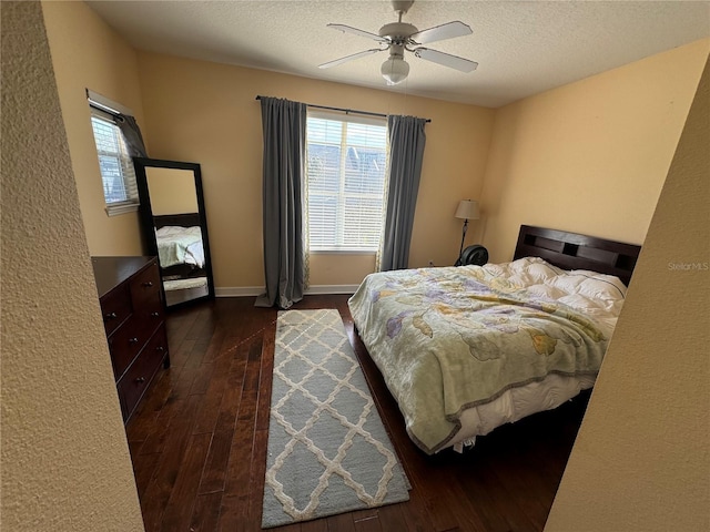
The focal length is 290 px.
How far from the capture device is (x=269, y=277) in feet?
11.3

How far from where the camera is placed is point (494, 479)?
1.52 metres

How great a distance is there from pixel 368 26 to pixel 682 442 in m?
2.74

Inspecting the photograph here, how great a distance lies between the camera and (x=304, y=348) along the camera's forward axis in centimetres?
257

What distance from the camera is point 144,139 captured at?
2965mm

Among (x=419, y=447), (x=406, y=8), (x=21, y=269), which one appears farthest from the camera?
(x=406, y=8)

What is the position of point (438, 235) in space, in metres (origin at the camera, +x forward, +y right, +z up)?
(4.14, 1.21, 0.44)

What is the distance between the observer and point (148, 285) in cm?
191

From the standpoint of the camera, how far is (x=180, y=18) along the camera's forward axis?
2.19m

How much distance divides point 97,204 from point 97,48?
120 cm

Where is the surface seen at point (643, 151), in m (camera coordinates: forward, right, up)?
(2.33, 2.36, 0.94)

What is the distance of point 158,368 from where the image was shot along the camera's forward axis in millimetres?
2076

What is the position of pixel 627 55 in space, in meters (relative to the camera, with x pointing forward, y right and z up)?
(2.30, 2.19, 1.69)

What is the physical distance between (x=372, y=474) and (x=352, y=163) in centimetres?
318

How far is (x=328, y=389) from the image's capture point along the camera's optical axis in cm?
208

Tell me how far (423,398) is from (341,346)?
1240 mm

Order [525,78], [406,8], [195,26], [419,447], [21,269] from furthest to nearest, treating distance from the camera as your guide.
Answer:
[525,78]
[195,26]
[406,8]
[419,447]
[21,269]

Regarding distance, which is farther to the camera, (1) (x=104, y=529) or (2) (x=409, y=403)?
(2) (x=409, y=403)

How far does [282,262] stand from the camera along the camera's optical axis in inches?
135

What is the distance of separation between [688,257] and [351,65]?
3101 mm

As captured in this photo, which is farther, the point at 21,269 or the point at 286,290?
the point at 286,290

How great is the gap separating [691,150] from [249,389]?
2.33 meters

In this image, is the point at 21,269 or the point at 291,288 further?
the point at 291,288
